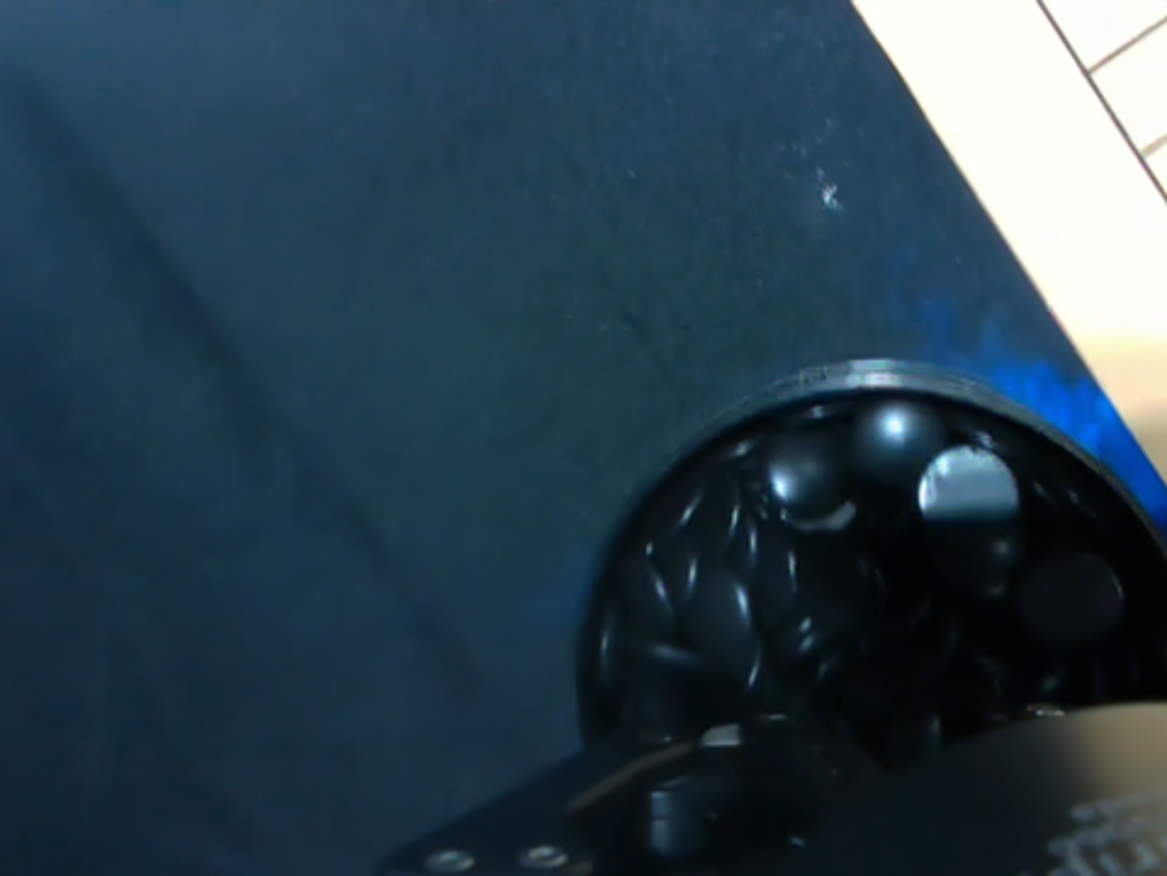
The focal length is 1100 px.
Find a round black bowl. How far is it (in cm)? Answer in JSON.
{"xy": [891, 573], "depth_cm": 23.2}
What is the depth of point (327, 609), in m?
0.30
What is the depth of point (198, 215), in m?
0.29
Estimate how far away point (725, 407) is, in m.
0.28
